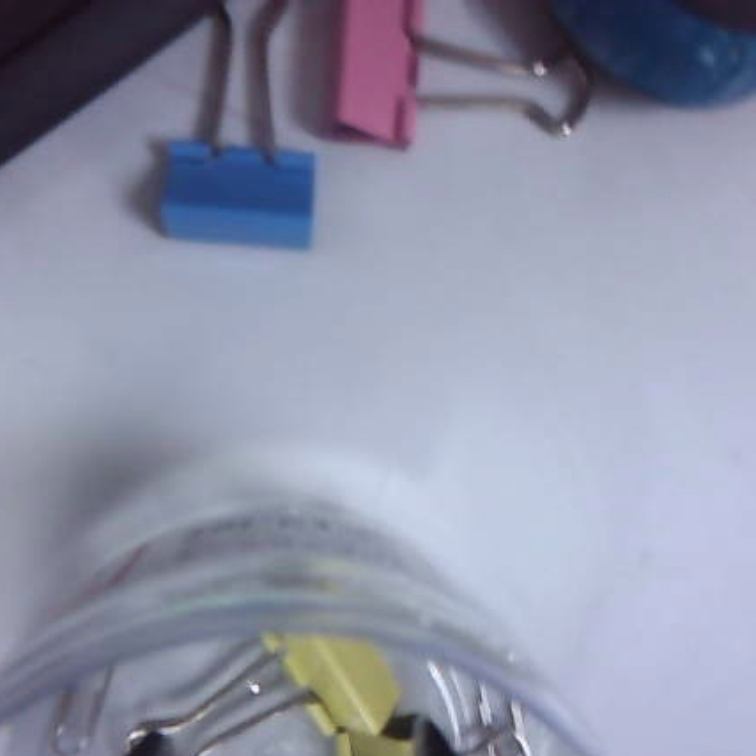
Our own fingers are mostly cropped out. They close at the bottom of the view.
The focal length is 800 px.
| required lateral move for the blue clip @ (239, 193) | left |
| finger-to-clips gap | 52 millimetres |
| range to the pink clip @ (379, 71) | 140 millimetres |
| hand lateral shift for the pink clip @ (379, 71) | right 9 millimetres |
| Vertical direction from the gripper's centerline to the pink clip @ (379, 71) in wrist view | up |
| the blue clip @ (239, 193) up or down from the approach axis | up |
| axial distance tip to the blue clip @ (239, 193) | 75 millimetres |
